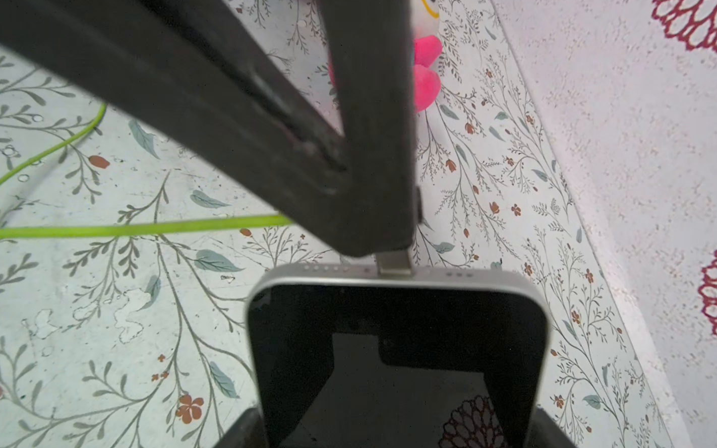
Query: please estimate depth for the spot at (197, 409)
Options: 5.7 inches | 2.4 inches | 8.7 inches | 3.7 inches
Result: 8.7 inches
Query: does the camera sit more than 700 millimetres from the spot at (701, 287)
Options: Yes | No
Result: No
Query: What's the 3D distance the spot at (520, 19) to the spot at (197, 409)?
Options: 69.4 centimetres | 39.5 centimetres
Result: 69.4 centimetres
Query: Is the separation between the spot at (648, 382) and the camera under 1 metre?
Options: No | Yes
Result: Yes
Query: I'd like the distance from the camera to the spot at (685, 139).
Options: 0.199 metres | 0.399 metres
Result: 0.399 metres
